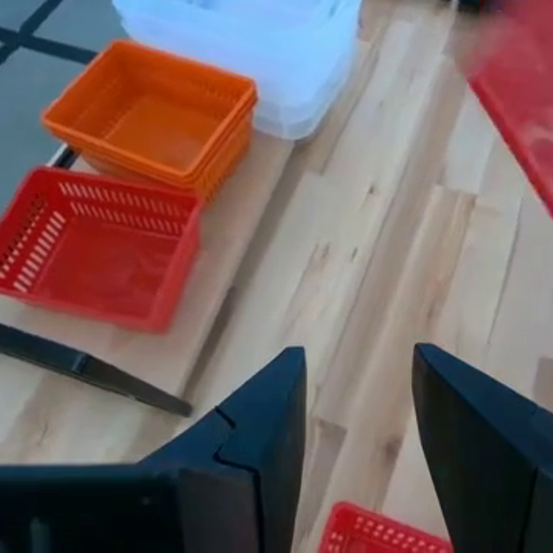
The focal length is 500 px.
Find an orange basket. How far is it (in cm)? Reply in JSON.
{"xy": [151, 114], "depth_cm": 48.5}
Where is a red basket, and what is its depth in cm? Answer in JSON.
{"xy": [89, 248], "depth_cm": 44.9}
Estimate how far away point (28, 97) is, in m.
1.80
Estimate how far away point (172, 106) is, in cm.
48.4
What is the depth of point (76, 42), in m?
1.93
